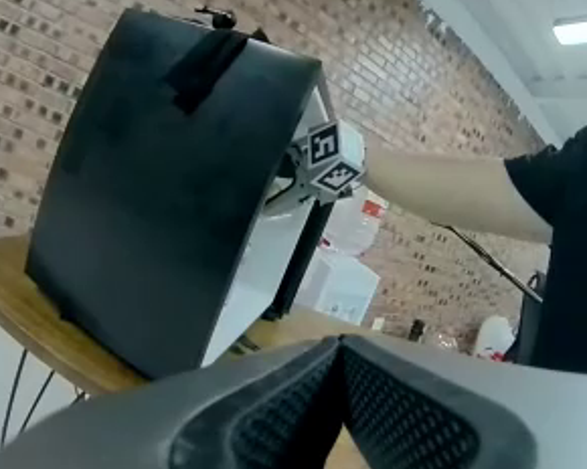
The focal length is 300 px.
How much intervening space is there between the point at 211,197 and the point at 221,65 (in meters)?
0.16

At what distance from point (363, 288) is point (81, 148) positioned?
115.3 cm

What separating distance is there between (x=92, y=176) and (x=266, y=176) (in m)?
0.25

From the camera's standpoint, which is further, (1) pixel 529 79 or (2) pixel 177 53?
(1) pixel 529 79

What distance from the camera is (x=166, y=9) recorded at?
1.05 meters

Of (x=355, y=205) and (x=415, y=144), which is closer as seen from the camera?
(x=355, y=205)

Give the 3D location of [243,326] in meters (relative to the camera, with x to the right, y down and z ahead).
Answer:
(-0.100, 0.185, 0.619)

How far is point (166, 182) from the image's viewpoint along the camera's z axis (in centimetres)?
36.4

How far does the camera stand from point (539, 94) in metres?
2.15

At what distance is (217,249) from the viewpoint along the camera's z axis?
359 mm

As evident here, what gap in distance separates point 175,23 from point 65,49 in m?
1.07

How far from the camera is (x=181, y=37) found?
0.34m

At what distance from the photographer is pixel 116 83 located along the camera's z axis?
369 mm

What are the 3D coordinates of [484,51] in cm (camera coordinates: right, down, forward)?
(146.5, -137.9, 179.0)

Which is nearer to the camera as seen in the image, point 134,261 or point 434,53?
point 134,261

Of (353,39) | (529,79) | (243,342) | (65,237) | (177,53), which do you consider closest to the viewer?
(177,53)

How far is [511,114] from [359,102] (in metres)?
1.71

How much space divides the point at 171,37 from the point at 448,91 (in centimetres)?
202.8

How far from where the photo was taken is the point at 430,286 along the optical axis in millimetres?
2278

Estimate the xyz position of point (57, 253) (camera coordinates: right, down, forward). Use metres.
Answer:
(-0.351, 0.041, 0.414)

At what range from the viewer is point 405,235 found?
199.2cm

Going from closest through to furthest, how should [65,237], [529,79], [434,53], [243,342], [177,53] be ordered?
[177,53], [65,237], [243,342], [434,53], [529,79]

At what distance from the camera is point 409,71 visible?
1614 mm
